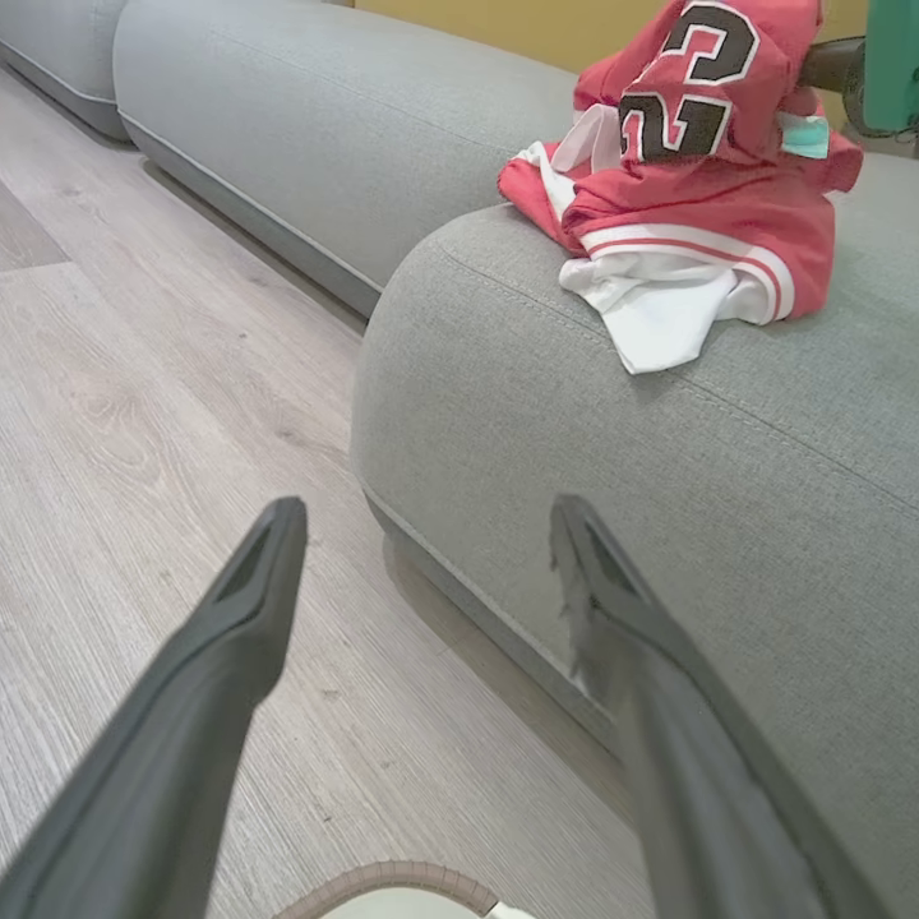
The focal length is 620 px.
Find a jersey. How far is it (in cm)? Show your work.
Location: (707, 195)
Edge pixels: (577, 82), (852, 186)
Apparent span = √((852 − 577)² + (186 − 82)²) = 294 px
Real span ≈ 18.7 cm
Depth = focal length × real span / apparent span = 620 × 18.7 / 294 = 39.4 cm
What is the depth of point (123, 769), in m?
0.06
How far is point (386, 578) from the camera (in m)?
0.62
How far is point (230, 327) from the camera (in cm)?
94.2
